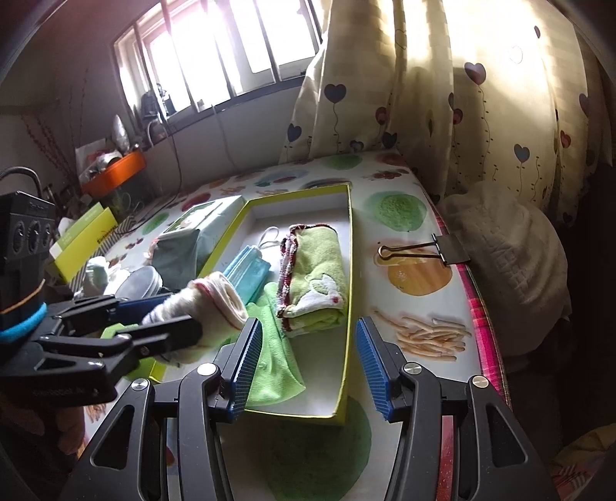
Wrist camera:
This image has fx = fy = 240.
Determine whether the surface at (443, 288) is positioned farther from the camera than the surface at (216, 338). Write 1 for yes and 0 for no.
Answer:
1
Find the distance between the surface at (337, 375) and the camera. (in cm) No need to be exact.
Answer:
15cm
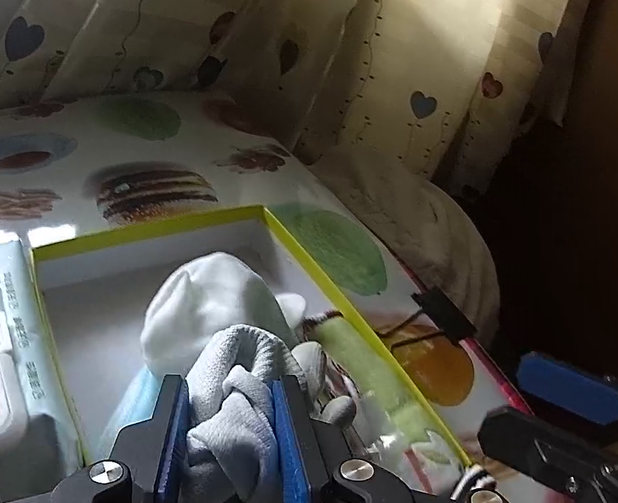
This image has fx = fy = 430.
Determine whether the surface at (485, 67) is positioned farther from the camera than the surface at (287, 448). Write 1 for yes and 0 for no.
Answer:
1
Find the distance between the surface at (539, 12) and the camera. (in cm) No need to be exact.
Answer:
62cm
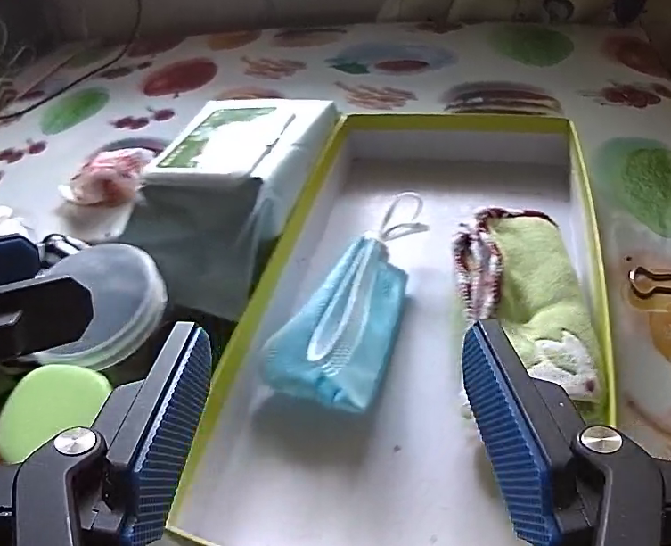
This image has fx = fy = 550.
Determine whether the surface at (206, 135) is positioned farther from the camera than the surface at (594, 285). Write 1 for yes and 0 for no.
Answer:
1
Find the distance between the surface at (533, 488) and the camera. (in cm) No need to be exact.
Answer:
8cm
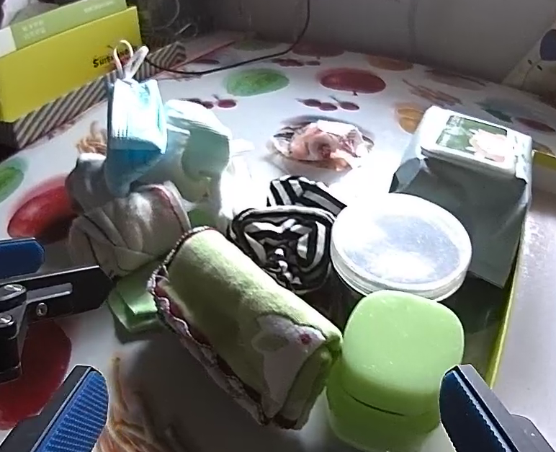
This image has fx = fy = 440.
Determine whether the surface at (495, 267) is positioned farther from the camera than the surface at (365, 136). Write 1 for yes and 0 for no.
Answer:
0
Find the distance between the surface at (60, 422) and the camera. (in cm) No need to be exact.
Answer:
8cm
